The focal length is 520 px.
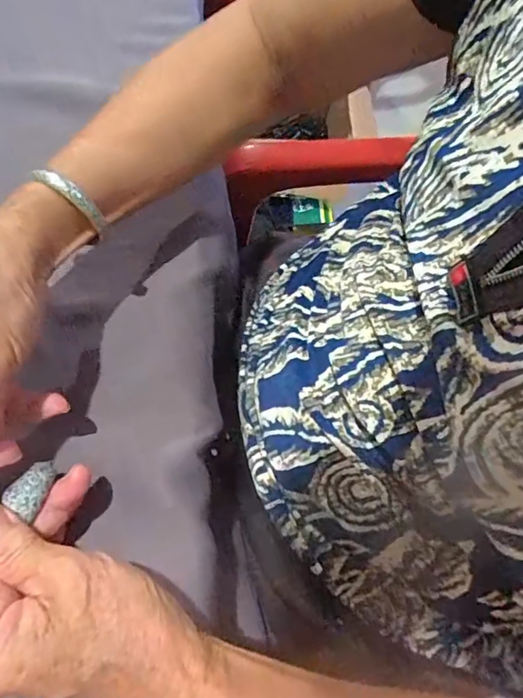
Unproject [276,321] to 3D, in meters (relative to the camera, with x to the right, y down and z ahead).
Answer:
(0.009, -0.021, 0.352)

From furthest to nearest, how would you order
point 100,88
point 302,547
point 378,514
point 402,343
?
point 100,88, point 302,547, point 378,514, point 402,343

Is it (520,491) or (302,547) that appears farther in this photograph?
(302,547)

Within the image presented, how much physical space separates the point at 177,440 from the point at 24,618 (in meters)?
0.115

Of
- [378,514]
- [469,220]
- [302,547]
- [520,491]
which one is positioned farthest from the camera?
[302,547]

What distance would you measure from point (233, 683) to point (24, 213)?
0.749 feet

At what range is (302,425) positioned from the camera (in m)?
0.308

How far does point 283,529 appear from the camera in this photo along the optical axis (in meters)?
0.328

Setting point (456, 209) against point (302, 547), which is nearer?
point (456, 209)

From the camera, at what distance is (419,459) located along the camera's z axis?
258 mm

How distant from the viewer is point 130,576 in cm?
23.3

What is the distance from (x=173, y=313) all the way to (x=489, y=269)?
198 millimetres

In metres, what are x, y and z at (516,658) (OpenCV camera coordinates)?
(0.132, 0.159, 0.304)

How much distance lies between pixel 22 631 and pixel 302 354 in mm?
191

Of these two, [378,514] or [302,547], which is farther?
[302,547]

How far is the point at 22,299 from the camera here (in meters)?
0.234

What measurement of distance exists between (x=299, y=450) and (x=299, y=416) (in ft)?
0.069

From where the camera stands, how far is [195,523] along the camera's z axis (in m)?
0.295

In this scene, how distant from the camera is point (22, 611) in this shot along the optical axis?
220 millimetres

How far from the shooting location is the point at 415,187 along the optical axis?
0.258 m

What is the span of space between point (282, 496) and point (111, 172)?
0.217 m

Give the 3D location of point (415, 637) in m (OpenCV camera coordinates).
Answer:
(0.083, 0.156, 0.316)

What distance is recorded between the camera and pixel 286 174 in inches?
17.13
